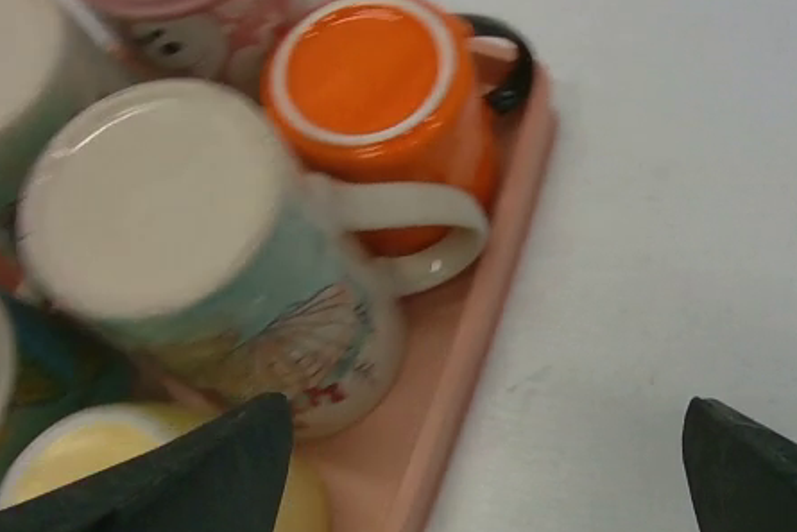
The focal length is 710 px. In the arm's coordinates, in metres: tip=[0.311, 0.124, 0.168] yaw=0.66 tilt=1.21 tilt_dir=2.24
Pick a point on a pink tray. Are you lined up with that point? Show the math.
Pink tray: pixel (382, 470)
Where the gripper would land if lowered vertically: (506, 497)
Error right in the image ≈ -0.053 m
Error up in the image ≈ 0.010 m
Image right, in the arm's axes = (cos(yaw), sin(yaw)) = (cos(0.66), sin(0.66)) = (0.790, 0.613)
Image up, in the arm's axes = (-sin(yaw), cos(yaw)) = (-0.613, 0.790)
Move = error right × image right + error up × image up = -0.053 × (0.790, 0.613) + 0.010 × (-0.613, 0.790) = (-0.048, -0.025) m
Target = tip + move = (0.311, 0.124) + (-0.048, -0.025) = (0.263, 0.099) m
Length of the move = √((-0.048)² + (-0.025)²) = 0.054 m
Lined up (within 0.02 m)? 0.054 ≥ 0.02, so no
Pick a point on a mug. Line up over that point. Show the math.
Mug: pixel (369, 90)
Where the gripper would land if lowered vertically: (506, 497)
Error right in the image ≈ -0.049 m
Error up in the image ≈ 0.139 m
Image right, in the arm's axes = (cos(yaw), sin(yaw)) = (cos(0.66), sin(0.66)) = (0.790, 0.613)
Image up, in the arm's axes = (-sin(yaw), cos(yaw)) = (-0.613, 0.790)
Move = error right × image right + error up × image up = -0.049 × (0.790, 0.613) + 0.139 × (-0.613, 0.790) = (-0.124, 0.080) m
Target = tip + move = (0.311, 0.124) + (-0.124, 0.080) = (0.187, 0.204) m
Length of the move = √((-0.124)² + 0.080²) = 0.148 m
Lined up before the move (within 0.02 m)? 0.148 ≥ 0.02, so no
